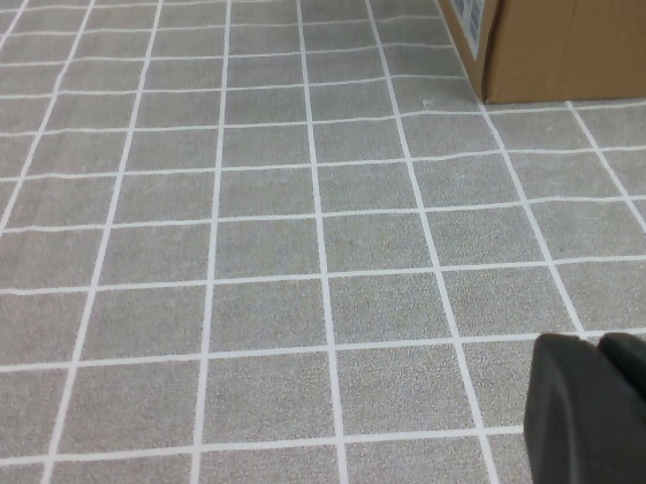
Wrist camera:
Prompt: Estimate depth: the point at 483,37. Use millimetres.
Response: around 375 mm

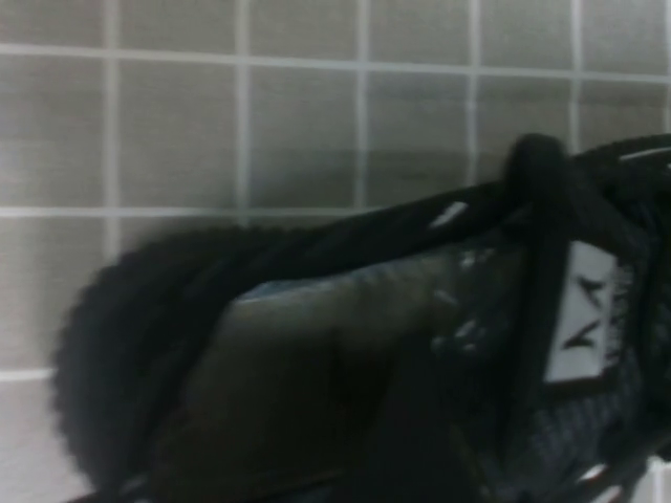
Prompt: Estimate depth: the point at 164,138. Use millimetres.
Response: around 196 mm

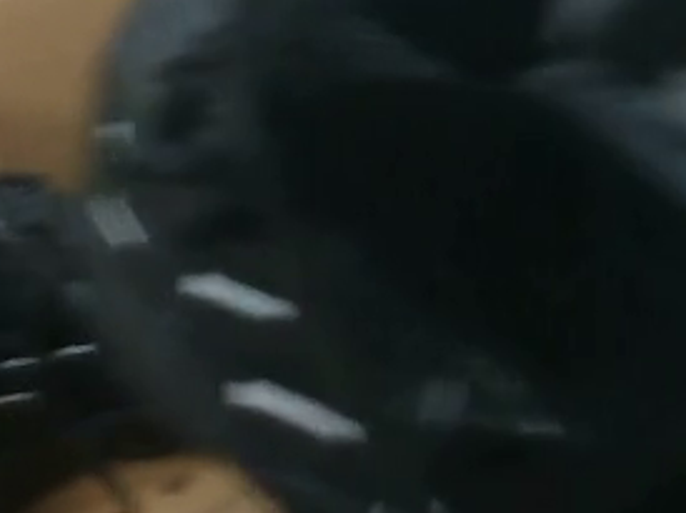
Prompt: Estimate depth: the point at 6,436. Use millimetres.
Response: around 444 mm

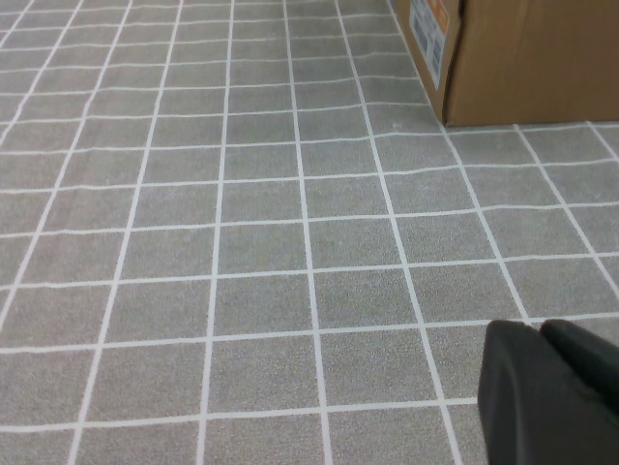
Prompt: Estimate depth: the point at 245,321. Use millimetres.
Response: around 277 mm

